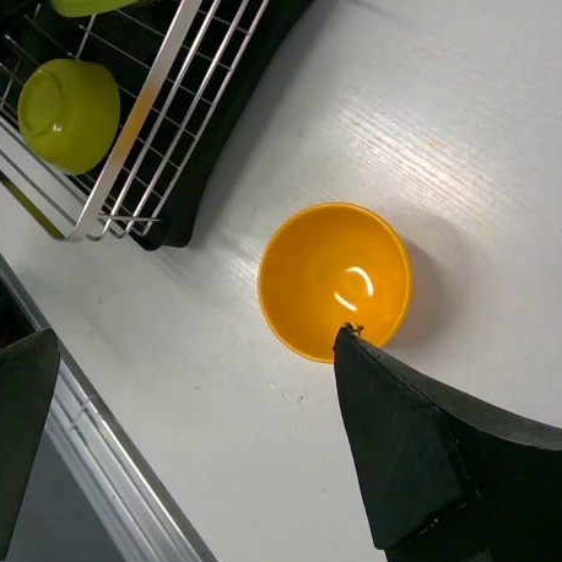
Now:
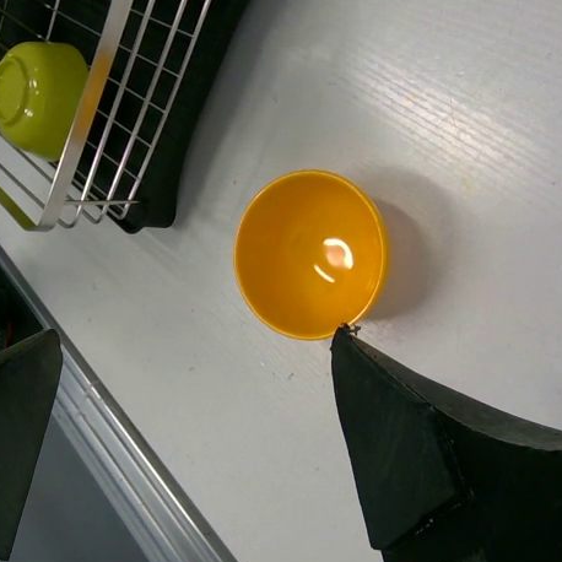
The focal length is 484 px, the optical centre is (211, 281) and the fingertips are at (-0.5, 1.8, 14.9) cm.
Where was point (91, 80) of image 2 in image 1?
[136, 110]
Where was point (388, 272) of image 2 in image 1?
[408, 304]
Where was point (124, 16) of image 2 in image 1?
[175, 51]
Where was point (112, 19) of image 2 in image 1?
[163, 53]
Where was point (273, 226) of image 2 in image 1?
[298, 252]
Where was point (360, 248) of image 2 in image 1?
[380, 279]
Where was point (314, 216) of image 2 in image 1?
[339, 245]
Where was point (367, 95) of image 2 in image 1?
[391, 138]
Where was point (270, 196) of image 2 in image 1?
[299, 223]
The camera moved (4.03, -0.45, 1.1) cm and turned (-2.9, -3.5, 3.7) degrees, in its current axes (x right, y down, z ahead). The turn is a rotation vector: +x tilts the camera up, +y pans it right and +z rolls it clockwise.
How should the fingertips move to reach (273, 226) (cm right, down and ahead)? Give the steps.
Same point in image 1: (298, 252)
Lens distortion: small
Corrected for the turn = (298, 252) rotated by (2.9, 3.5, -3.7) degrees = (326, 220)
Parallax in x = 326 − 273 = 53 px
Pixels from centre = 326 − 211 = 115 px
Depth = (focal length × move right − pixels from centre × move ahead) / parallax = (484 × 4.03 − 115 × 1.1) / 53 = (1950.52 − 126.5) / 53 = 1824.02 / 53 = 34.4 cm
Right of the camera = (x − centre x) × depth / focal length = (273 − 211) × 34.4 / 484 = 4.4 cm
Down from the camera = (y − centre y) × depth / focal length = (226 − 281) × 34.4 / 484 = -3.9 cm
From the fingertips = (right, down, depth) − fingertips = (4.4, -3.9, 34.4) − (-0.5, 1.8, 14.9) = (4.9, -5.7, 19.5) cm
Between the fingers? no
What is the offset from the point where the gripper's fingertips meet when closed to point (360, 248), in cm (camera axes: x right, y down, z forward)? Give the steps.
Same point in image 1: (380, 279)
Lens distortion: small
Corrected for the turn = (380, 279) rotated by (2.9, 3.5, -3.7) degrees = (413, 242)
Parallax in x = 413 − 360 = 53 px
Pixels from centre = 413 − 211 = 202 px
Depth = (focal length × move right − pixels from centre × move ahead) / parallax = (484 × 4.03 − 202 × 1.1) / 53 = (1950.52 − 222.2) / 53 = 1728.32 / 53 = 32.6 cm
Right of the camera = (x − centre x) × depth / focal length = (360 − 211) × 32.6 / 484 = 10.0 cm
Down from the camera = (y − centre y) × depth / focal length = (248 − 281) × 32.6 / 484 = -2.2 cm
From the fingertips = (right, down, depth) − fingertips = (10.0, -2.2, 32.6) − (-0.5, 1.8, 14.9) = (10.5, -4.0, 17.7) cm
Between the fingers? no
